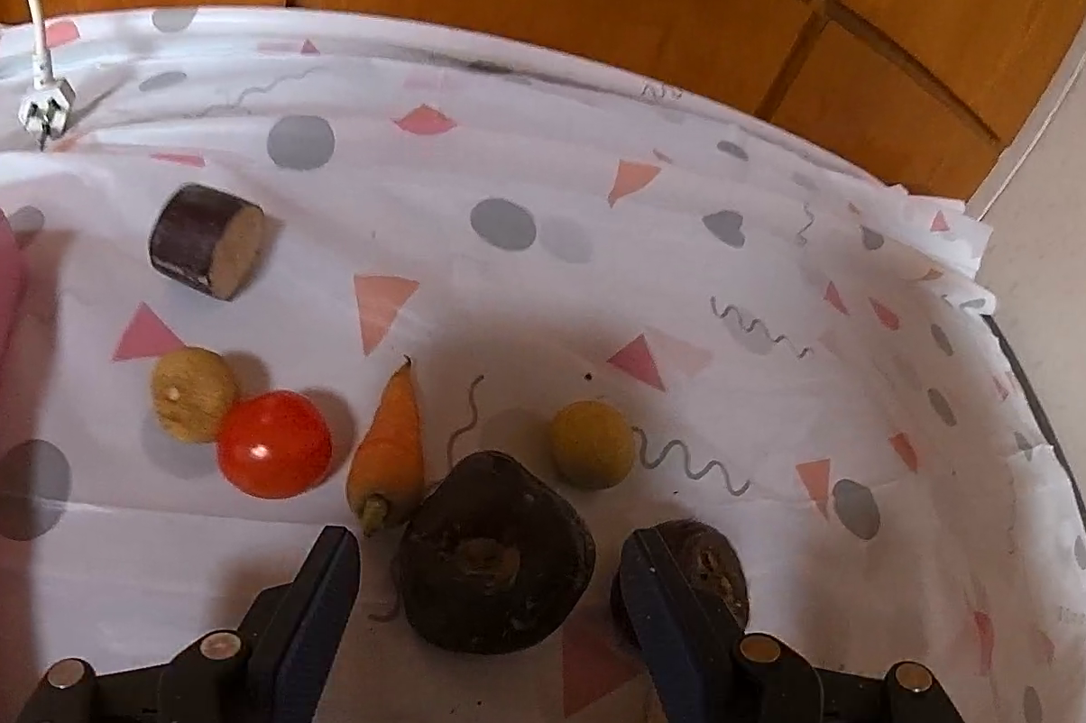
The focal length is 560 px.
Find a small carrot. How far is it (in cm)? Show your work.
Pixel: (384, 476)
Opposite edges: (357, 447), (422, 447)
Apparent span = 422 − 357 = 65 px
Physical span ≈ 1.7 cm
Distance = focal length × physical span / apparent span = 560 × 1.7 / 65 = 14.6 cm
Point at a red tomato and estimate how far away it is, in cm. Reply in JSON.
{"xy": [274, 439], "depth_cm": 13.0}
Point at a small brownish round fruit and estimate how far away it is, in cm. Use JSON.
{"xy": [194, 386], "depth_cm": 13.1}
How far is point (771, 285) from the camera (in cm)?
27.9
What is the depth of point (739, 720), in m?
0.062
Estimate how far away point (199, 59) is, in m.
0.265
